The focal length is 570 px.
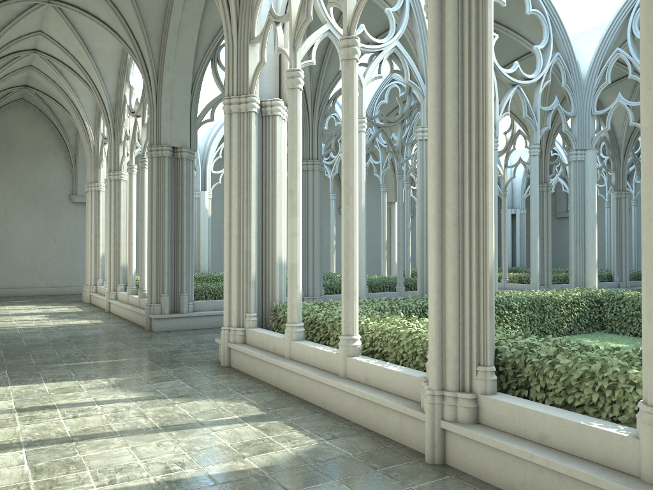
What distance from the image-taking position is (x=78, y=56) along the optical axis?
51.6ft

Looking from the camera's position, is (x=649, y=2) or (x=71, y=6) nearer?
(x=649, y=2)

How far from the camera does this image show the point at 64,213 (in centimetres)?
2317

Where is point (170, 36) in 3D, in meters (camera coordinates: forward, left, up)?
(12.06, 3.33, 4.45)

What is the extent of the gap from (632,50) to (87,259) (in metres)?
17.2

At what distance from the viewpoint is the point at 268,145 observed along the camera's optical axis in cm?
872

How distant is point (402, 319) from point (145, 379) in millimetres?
3533

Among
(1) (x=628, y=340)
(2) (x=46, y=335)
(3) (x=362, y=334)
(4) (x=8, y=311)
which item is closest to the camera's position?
(3) (x=362, y=334)

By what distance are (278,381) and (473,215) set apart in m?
3.70

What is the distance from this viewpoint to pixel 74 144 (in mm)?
23026

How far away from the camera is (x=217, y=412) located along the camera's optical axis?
604 cm

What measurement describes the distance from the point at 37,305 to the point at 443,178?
17402 millimetres

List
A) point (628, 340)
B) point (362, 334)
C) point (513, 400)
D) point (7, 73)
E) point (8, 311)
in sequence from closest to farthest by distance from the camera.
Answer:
1. point (513, 400)
2. point (362, 334)
3. point (628, 340)
4. point (8, 311)
5. point (7, 73)

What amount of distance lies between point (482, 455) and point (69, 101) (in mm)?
18838

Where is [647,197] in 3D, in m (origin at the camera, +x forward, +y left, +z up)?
(3.36, -1.91, 0.28)

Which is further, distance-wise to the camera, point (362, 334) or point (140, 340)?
point (140, 340)

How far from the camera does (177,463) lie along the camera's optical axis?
180 inches

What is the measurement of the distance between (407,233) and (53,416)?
13885 millimetres

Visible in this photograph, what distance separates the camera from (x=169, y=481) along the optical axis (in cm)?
422

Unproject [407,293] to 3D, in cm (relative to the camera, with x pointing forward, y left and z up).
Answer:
(1623, -233, -140)

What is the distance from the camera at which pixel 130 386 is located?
285 inches

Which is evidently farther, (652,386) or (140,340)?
(140,340)

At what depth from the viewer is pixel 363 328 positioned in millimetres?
6528
